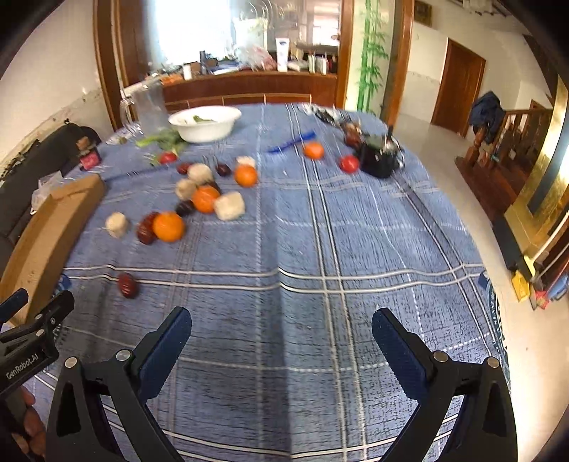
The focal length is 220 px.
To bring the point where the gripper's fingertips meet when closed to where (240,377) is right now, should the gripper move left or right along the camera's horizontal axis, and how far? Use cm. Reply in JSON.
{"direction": "left", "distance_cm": 3.3}

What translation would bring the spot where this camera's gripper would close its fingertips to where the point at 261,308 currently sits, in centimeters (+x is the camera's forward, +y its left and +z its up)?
(5.4, 1.8, -1.8)

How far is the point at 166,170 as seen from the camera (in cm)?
32.5

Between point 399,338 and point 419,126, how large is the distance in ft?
13.464

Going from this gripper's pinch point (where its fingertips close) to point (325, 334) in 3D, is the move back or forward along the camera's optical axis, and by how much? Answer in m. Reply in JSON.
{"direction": "forward", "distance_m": 0.040}

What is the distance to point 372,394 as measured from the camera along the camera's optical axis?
0.131 metres

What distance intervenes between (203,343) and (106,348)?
0.111 m

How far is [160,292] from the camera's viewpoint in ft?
0.627

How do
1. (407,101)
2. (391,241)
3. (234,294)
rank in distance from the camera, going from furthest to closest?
1. (407,101)
2. (391,241)
3. (234,294)

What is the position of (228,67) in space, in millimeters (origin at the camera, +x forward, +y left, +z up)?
(795, 262, 882)

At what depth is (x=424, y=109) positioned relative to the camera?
9.292ft

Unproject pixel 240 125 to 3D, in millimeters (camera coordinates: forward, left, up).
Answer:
(445, 92, 277)

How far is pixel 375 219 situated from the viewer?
9.88 inches

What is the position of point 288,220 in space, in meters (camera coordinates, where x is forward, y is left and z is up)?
(0.252, -0.008, 0.029)

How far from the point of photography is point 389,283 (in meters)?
0.193

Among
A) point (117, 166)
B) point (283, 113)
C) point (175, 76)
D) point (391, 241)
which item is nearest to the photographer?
point (391, 241)

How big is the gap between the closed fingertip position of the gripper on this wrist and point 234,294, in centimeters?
7.7

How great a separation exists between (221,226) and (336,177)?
0.587 feet

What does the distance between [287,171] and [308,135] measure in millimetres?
142

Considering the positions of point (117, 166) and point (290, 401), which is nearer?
point (290, 401)

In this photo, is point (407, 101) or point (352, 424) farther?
point (407, 101)

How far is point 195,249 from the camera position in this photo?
22.5cm

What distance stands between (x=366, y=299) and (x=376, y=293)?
0.013 meters

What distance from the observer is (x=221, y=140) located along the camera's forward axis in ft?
1.297

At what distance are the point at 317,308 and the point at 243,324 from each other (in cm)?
6.5

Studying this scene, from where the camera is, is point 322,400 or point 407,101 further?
point 407,101

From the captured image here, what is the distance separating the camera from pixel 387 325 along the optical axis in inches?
3.46
